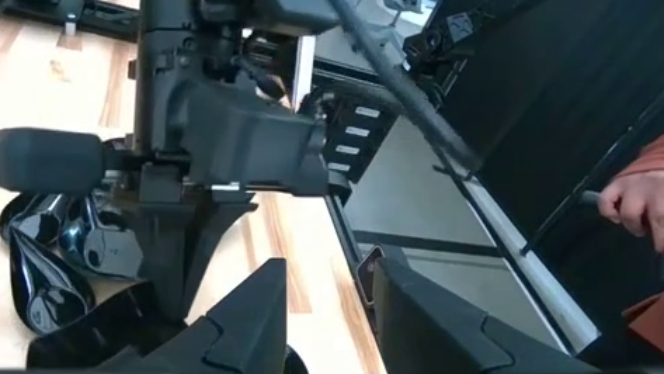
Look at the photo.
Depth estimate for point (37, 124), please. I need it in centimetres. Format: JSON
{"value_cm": 43.3}
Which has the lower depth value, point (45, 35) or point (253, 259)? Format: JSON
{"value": "point (253, 259)"}
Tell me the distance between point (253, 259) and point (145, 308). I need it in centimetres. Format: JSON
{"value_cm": 13.9}
